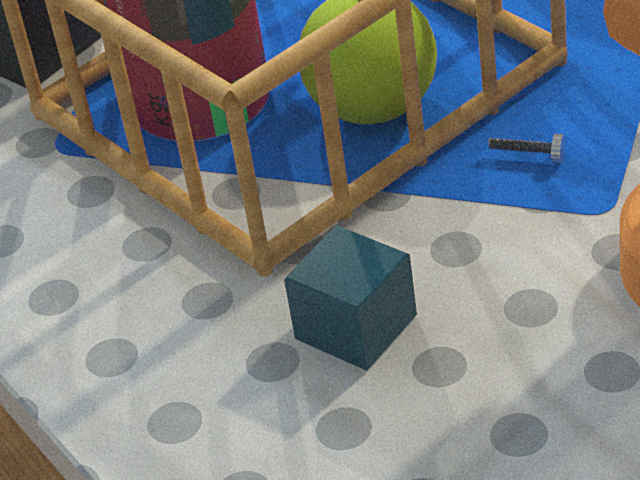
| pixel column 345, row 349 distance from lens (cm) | 81.7 |
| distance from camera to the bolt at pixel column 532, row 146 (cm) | 90.2 |
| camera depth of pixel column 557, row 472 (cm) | 76.5 |
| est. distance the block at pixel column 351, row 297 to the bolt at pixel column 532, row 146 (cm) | 15.5 |
